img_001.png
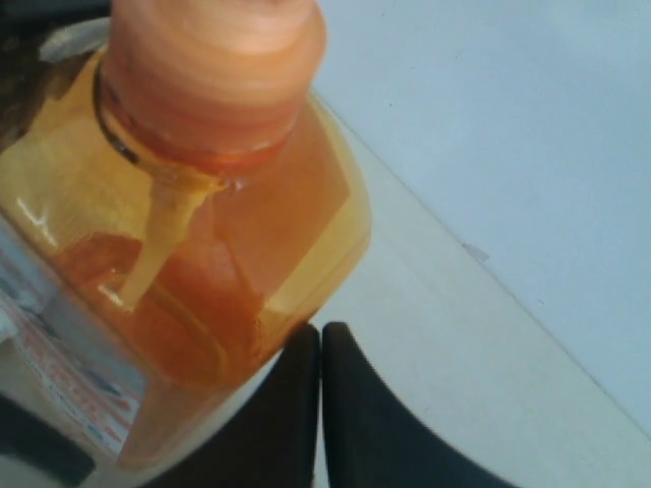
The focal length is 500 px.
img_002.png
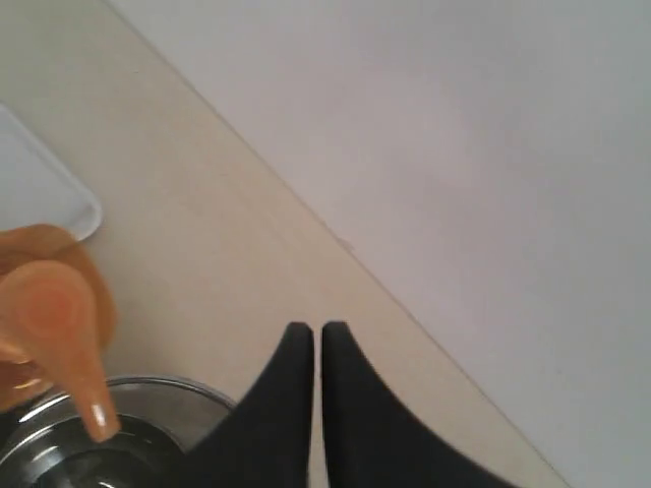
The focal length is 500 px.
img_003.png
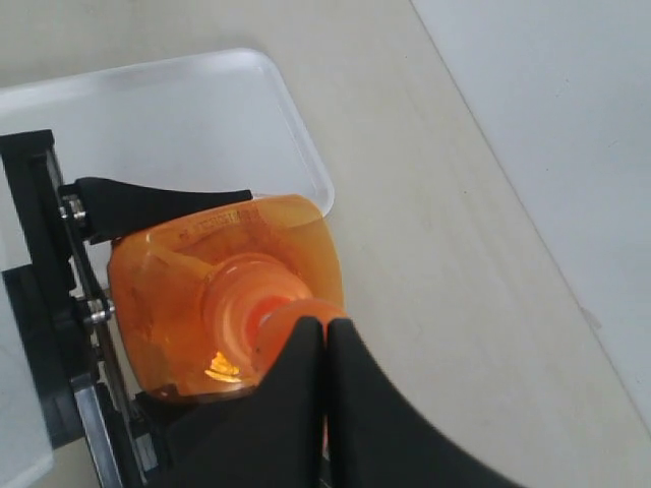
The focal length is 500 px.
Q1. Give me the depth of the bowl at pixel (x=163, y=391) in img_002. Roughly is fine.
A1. 14 inches

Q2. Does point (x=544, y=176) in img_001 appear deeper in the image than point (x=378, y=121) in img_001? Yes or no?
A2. no

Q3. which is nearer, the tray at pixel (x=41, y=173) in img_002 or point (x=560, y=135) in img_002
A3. point (x=560, y=135) in img_002

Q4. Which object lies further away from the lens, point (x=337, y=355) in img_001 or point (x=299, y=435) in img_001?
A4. point (x=337, y=355) in img_001

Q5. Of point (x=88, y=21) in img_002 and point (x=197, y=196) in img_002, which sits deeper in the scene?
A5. point (x=88, y=21) in img_002

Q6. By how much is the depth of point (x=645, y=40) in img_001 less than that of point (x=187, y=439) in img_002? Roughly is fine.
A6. 3 inches

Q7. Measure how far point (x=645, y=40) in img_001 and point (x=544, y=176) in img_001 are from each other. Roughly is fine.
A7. 4 inches

